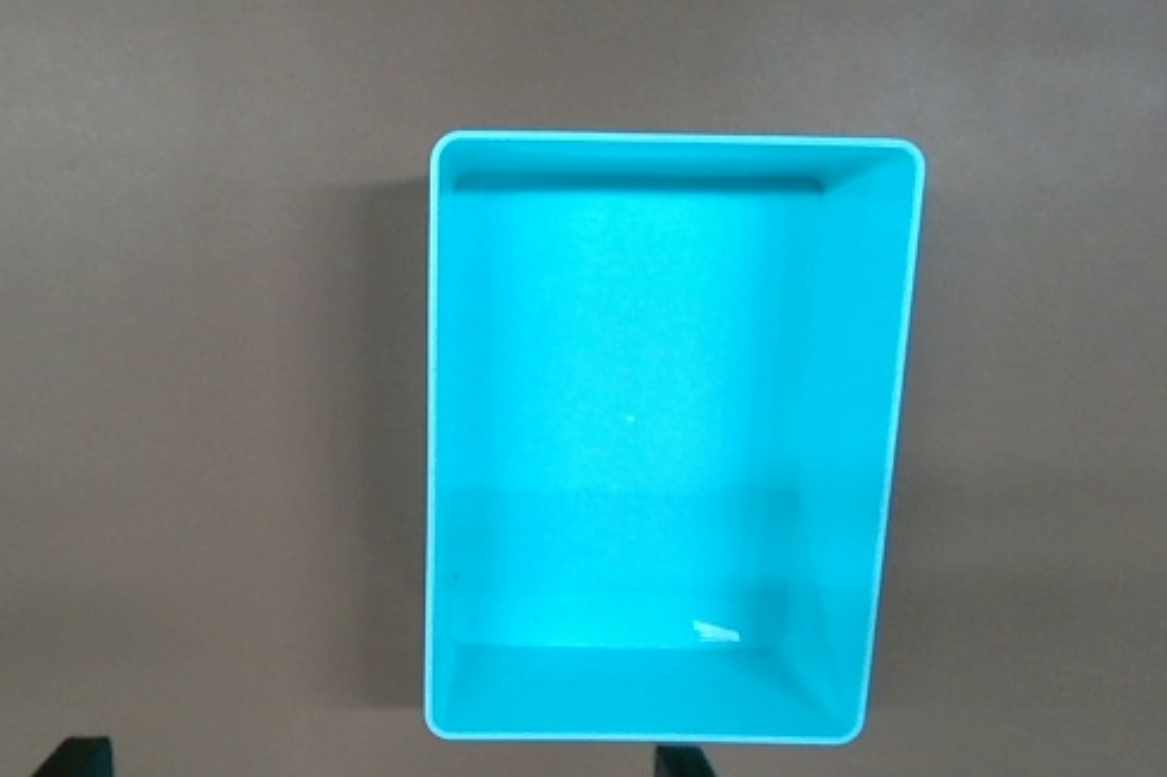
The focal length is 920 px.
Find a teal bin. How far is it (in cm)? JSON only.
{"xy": [671, 314], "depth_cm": 54.8}
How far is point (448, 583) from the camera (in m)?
0.575
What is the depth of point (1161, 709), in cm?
58.8
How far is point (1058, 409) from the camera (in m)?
0.556
